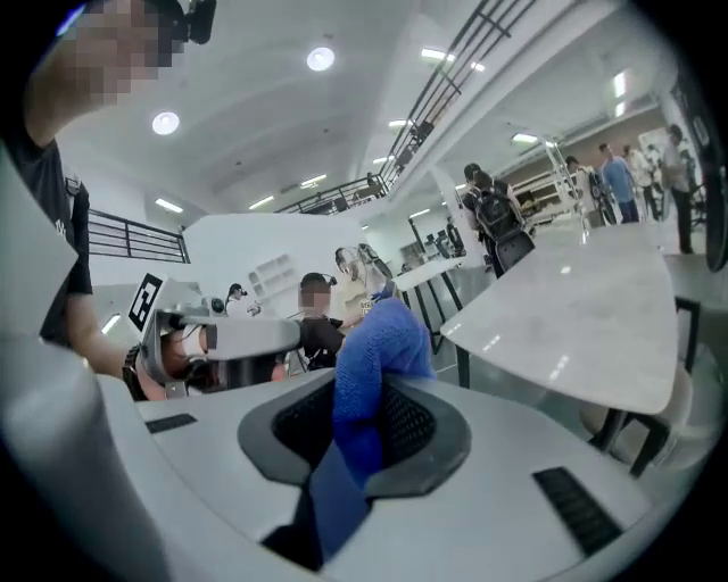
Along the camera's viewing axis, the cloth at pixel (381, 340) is 9 cm out.
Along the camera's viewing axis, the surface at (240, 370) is 13 cm out.
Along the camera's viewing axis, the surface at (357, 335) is 9 cm out.
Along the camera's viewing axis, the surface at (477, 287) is 248 cm out.
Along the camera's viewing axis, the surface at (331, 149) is 470 cm out.
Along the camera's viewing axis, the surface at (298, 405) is 6 cm out.
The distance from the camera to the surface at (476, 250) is 325 cm.
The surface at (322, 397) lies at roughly 8 cm from the camera.
